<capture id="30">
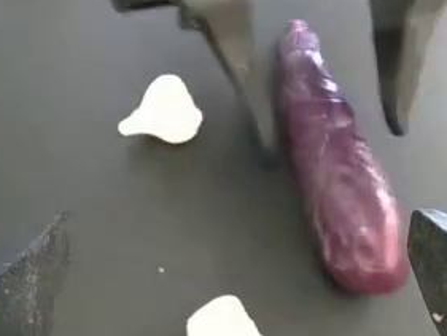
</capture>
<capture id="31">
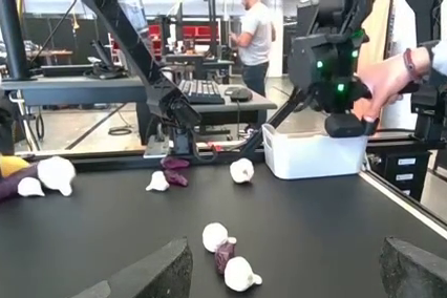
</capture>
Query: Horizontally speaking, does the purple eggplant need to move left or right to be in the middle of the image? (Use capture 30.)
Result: Left.
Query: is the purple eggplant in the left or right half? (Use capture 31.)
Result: Left.
